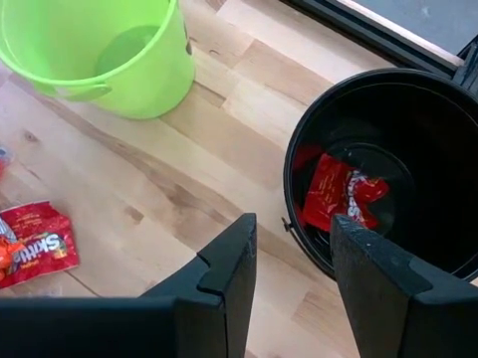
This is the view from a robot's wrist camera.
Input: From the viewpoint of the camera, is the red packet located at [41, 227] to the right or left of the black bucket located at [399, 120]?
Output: left
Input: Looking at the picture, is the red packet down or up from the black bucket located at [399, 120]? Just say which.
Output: down
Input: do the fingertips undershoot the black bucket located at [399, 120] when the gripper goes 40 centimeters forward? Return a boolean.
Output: false
